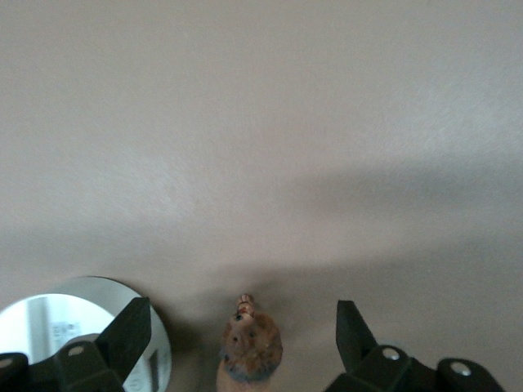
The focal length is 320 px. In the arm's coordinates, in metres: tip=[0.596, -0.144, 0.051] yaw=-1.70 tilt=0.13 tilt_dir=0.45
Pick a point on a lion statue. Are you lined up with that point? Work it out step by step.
Lion statue: pixel (250, 349)
Where the gripper would land: (244, 319)
Gap right in the picture ~ 0.005 m
Gap up in the picture ~ -0.009 m
Picture right, in the arm's axes = (cos(yaw), sin(yaw)) = (cos(-1.70), sin(-1.70)) = (-0.129, -0.992)
Picture up, in the arm's axes = (-sin(yaw), cos(yaw)) = (0.992, -0.129)
Move = gap right * picture right + gap up * picture up = 0.005 * (-0.129, -0.992) + (-0.009) * (0.992, -0.129) = (-0.010, -0.004) m
Target = tip + move = (0.596, -0.144) + (-0.010, -0.004) = (0.586, -0.148) m
Distance to move = sqrt((-0.010)**2 + (-0.004)**2) = 0.011 m
Lined up (within 0.02 m)? 0.011 < 0.02, so yes
